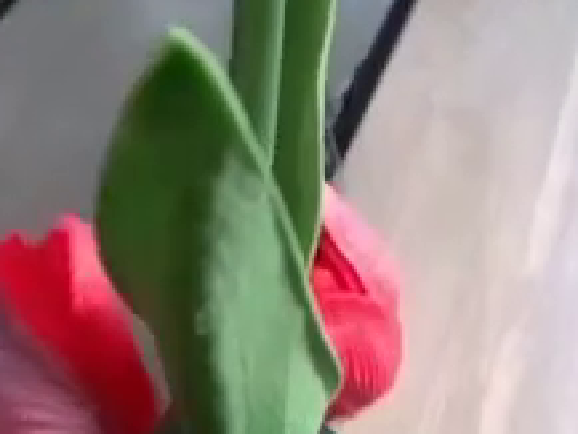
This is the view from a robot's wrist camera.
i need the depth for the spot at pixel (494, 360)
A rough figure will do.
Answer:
46 cm
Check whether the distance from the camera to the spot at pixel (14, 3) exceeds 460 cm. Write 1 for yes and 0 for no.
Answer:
0
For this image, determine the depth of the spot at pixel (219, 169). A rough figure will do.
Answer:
7 cm
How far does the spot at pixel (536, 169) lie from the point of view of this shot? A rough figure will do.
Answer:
55 cm
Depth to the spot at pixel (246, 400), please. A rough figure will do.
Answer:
8 cm
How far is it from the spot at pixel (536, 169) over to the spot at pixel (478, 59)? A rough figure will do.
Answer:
12 cm
